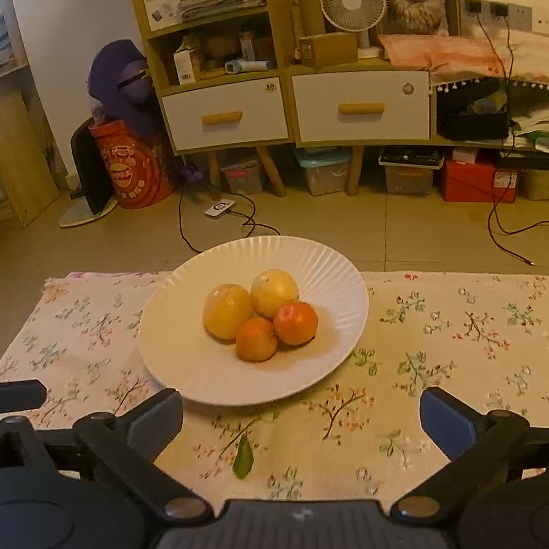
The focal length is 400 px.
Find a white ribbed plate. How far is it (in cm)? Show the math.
Location: (336, 279)
Edge pixels: (137, 339), (369, 303)
Size in pixels = √((369 − 137)² + (339 − 303)²) = 235 px
True size ≈ 21.0 cm
Depth = focal length × true size / size in pixels = 400 × 21.0 / 235 = 35.7 cm
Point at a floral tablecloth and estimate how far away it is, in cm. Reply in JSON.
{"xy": [517, 343], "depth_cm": 32.1}
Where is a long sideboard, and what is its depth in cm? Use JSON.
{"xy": [357, 109], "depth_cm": 94.8}
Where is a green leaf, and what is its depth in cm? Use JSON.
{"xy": [244, 458], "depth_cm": 28.6}
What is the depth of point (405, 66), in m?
0.847
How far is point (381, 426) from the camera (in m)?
0.288
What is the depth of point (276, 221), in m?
1.118
